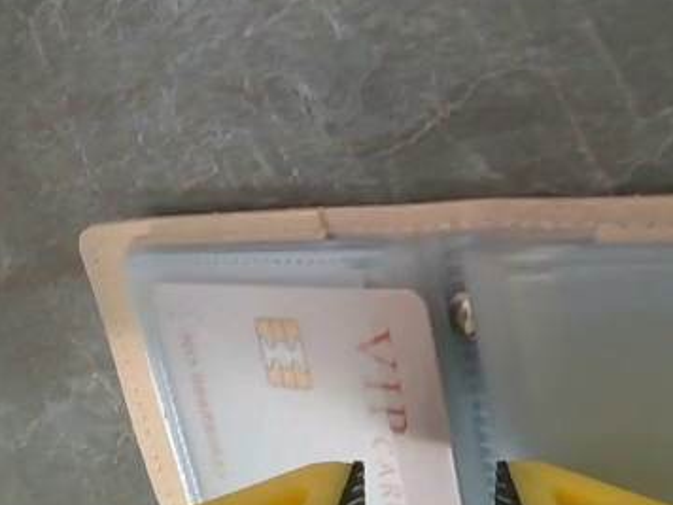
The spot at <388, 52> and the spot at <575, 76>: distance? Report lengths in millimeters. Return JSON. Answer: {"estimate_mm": 27}
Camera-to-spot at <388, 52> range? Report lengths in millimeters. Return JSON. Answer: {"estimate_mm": 98}
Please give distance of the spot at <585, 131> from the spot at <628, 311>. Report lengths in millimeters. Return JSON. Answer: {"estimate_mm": 22}
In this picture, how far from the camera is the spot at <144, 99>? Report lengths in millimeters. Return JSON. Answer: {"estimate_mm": 134}
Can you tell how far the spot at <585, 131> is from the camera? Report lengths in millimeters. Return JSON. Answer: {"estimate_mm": 84}
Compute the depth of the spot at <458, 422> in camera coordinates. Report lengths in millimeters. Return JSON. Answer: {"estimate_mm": 100}
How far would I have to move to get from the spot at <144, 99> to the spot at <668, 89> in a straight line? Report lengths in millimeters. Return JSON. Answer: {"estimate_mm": 91}
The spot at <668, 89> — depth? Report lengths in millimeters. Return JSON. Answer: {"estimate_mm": 77}
